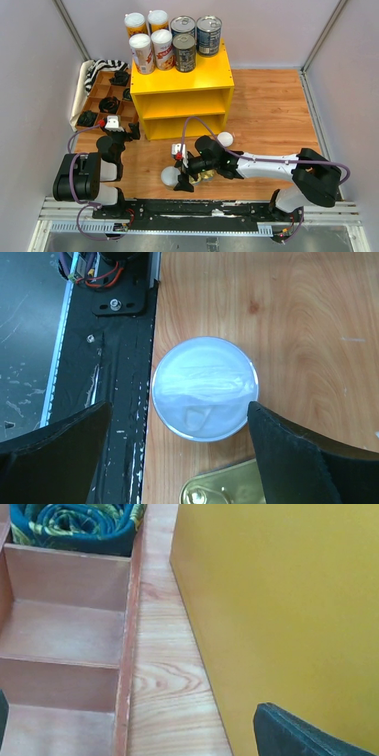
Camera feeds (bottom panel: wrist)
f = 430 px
1. Compute the depth of the brown divided tray located at 125,704 in camera coordinates.
1: 0.210 m 2: 0.122 m
1
2. lateral offset of the brown divided tray located at 125,704 from the gripper fingers?
Left 0.003 m.
